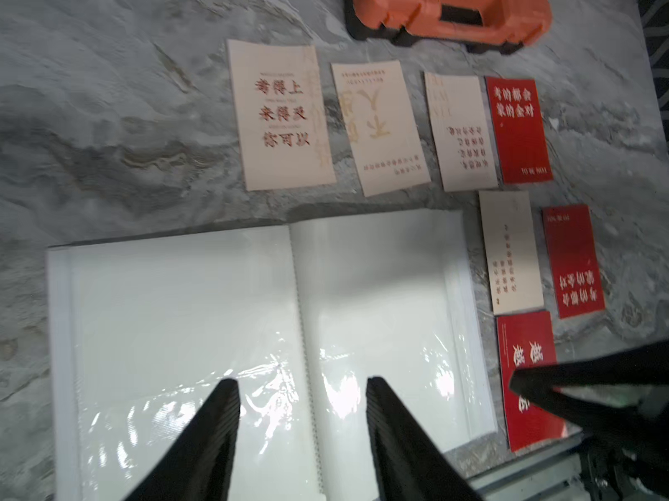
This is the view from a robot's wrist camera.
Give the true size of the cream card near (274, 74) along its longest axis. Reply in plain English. The maximum extent of the cream card near (274, 74) is roughly 14.1 cm.
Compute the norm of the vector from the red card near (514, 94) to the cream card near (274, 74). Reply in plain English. In the real scene, the red card near (514, 94) and the cream card near (274, 74) are separated by 34.5 cm, point to point.
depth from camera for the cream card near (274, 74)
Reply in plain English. Relative to the camera, the cream card near (274, 74) sits at a depth of 29.1 cm.
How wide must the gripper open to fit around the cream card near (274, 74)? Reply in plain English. In reality, the cream card near (274, 74) is 9.2 cm wide.
